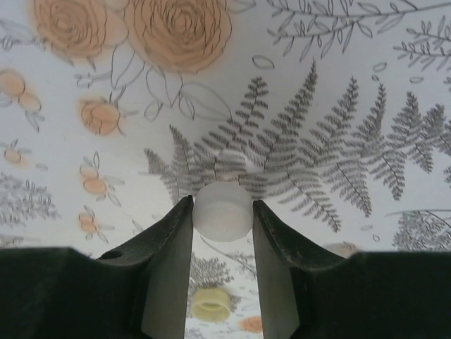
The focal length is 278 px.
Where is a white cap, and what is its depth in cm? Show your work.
Position in the image: (223, 212)
Opposite edges: (222, 181), (222, 241)
Apparent size = 241 - 181 = 60 px
True size ~ 3.1 cm
Depth = focal length * true size / apparent size = 278 * 3.1 / 60 = 14.4 cm
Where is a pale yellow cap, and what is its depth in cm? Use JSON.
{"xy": [210, 304], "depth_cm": 21.4}
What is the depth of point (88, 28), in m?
0.11
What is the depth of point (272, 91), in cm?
11.8
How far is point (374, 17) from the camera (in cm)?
10.0
